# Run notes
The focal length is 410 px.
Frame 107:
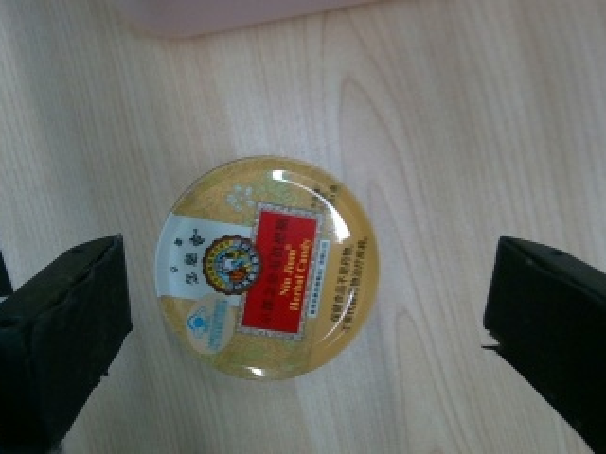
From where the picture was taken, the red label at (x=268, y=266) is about 13 cm away.
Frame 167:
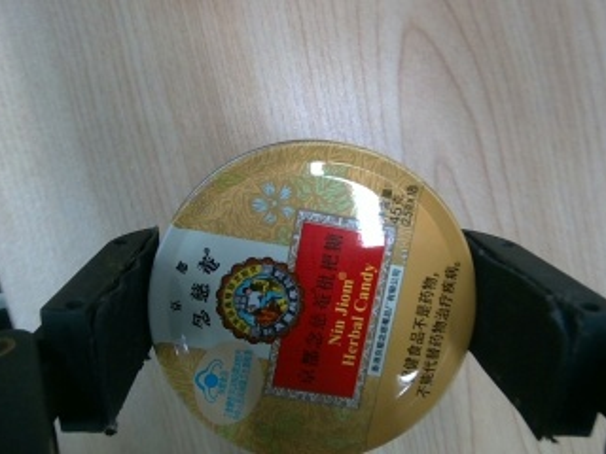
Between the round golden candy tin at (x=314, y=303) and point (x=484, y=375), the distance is 8 cm.
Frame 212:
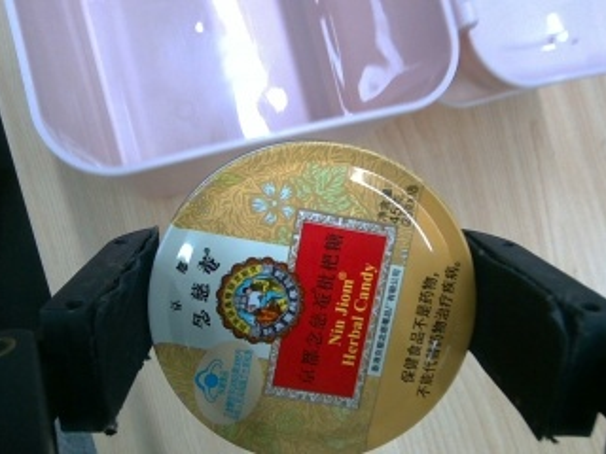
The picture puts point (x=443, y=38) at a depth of 16 cm.
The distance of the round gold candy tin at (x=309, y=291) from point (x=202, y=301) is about 2 cm.
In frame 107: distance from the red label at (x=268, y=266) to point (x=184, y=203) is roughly 3 cm
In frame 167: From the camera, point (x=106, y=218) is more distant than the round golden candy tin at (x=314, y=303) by 3 cm.
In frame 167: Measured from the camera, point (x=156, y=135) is 11 cm away.
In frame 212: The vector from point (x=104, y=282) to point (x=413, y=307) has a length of 6 cm.
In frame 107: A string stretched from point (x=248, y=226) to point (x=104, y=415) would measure 9 cm.
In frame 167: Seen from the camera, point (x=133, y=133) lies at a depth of 11 cm.
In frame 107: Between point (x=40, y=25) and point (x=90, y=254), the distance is 10 cm.
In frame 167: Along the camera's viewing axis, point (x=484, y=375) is 13 cm out.
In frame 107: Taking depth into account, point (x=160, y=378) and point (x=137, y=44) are 12 cm apart.
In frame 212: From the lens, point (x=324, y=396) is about 9 cm away.
